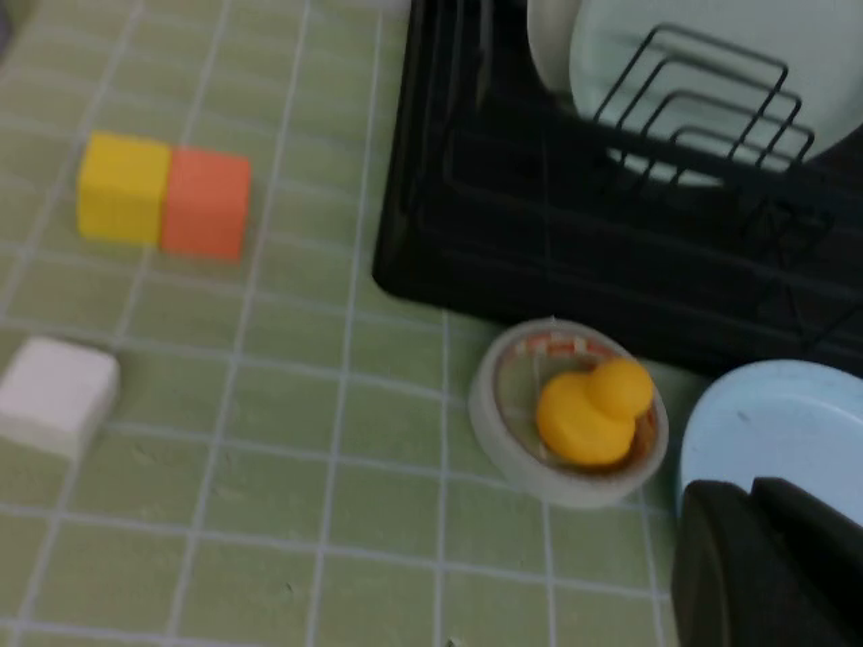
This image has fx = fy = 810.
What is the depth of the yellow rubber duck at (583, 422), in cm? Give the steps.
Physical size ≈ 5.1 cm
Edges: (566, 460), (615, 358)
Size in the image = √((615 - 566)² + (460 - 358)²) = 113 px
Depth = focal length × physical size / size in the image = 810 × 5.1 / 113 = 36.6 cm
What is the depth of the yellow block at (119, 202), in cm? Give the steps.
Physical size ≈ 4.7 cm
Edges: (114, 239), (129, 136)
Size in the image = √((129 - 114)² + (239 - 136)²) = 104 px
Depth = focal length × physical size / size in the image = 810 × 4.7 / 104 = 36.6 cm
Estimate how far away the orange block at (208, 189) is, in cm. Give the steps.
Physical size ≈ 4.8 cm
Edges: (199, 255), (214, 152)
Size in the image = √((214 - 199)² + (255 - 152)²) = 104 px
Depth = focal length × physical size / size in the image = 810 × 4.8 / 104 = 37.4 cm
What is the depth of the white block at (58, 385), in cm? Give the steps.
Physical size ≈ 4.1 cm
Edges: (39, 449), (71, 343)
Size in the image = √((71 - 39)² + (449 - 343)²) = 111 px
Depth = focal length × physical size / size in the image = 810 × 4.1 / 111 = 29.9 cm
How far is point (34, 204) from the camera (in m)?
0.383
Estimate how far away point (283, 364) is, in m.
0.364
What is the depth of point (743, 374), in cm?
41.8
